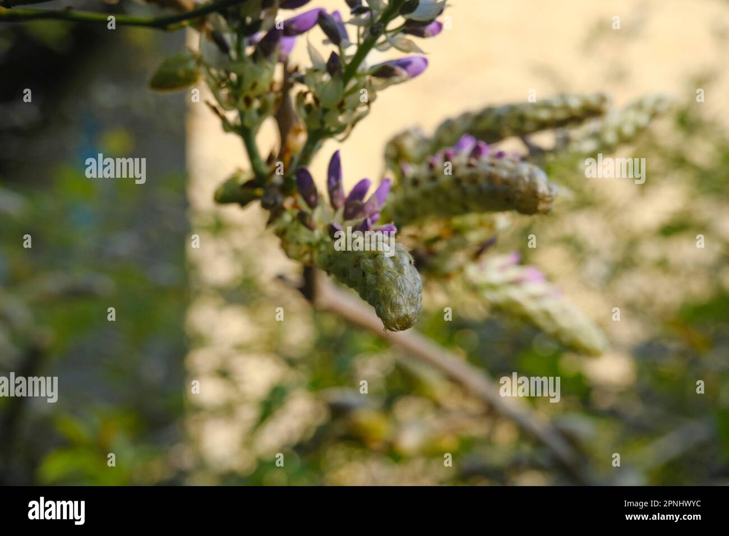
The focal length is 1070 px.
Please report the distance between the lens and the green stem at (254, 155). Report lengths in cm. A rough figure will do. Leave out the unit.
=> 27
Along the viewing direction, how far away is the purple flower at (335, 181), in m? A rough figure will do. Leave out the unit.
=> 0.27
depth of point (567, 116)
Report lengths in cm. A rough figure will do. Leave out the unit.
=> 30
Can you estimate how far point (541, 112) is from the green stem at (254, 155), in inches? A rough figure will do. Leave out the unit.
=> 3
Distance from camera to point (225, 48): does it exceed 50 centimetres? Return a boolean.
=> False
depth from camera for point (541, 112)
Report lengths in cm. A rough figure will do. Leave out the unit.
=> 29
